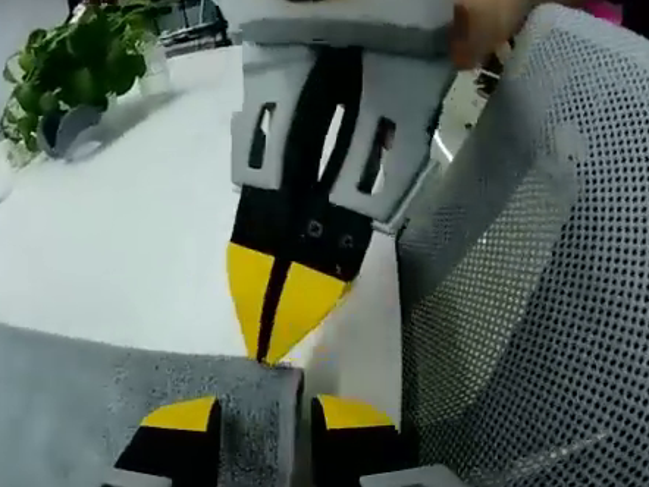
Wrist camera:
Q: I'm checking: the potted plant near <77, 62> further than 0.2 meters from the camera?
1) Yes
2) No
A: 1
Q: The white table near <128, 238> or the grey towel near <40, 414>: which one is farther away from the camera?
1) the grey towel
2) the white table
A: 2
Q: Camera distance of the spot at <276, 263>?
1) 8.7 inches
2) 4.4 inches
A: 2
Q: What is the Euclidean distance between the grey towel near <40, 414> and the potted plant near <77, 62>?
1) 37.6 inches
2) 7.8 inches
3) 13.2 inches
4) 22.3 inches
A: 4
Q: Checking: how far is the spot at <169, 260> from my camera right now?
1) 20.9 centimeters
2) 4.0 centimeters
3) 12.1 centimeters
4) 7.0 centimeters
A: 1
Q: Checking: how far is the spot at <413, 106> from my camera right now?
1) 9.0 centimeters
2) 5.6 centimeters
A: 1
